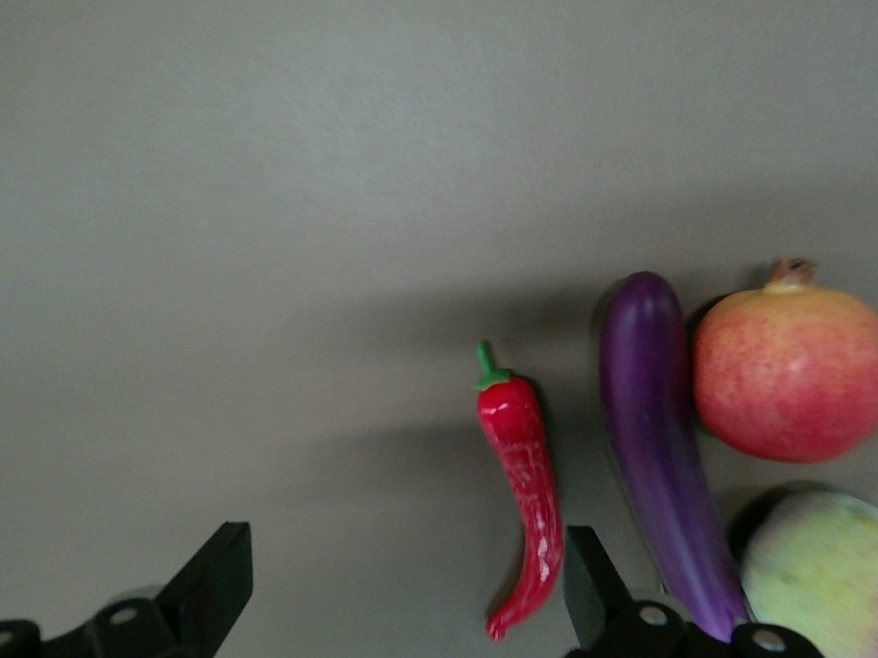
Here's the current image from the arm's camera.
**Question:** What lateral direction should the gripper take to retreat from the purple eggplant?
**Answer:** left

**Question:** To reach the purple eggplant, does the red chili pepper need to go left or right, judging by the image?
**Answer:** right

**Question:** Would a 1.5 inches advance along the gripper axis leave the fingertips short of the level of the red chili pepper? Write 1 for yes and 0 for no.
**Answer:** 1

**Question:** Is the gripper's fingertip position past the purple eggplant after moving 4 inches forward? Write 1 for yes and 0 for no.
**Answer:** 1

